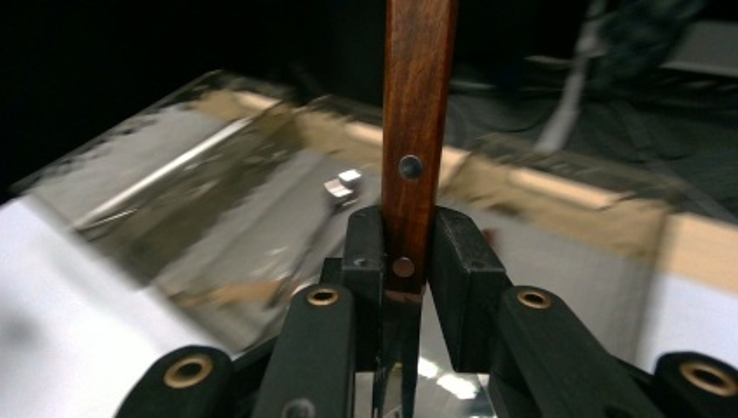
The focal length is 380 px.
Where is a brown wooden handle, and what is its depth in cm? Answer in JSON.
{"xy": [422, 20], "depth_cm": 7.2}
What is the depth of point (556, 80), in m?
1.73
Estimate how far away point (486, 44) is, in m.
1.51
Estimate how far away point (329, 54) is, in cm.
141.9
